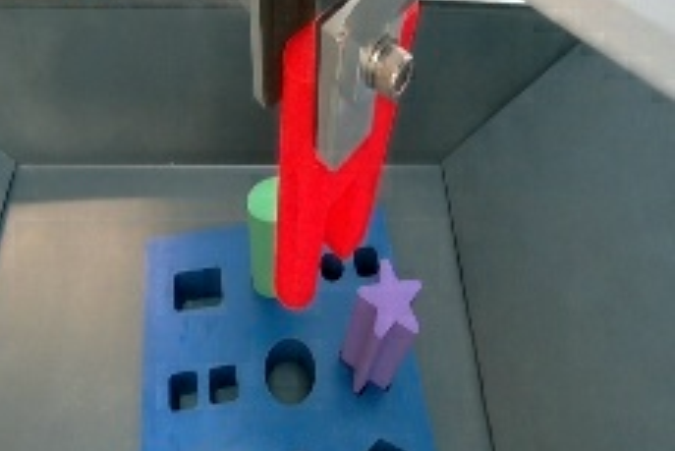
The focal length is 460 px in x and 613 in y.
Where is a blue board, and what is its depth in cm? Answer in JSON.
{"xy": [210, 337], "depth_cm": 39.4}
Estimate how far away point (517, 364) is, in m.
0.409
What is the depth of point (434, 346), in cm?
44.8
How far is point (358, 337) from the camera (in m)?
0.344
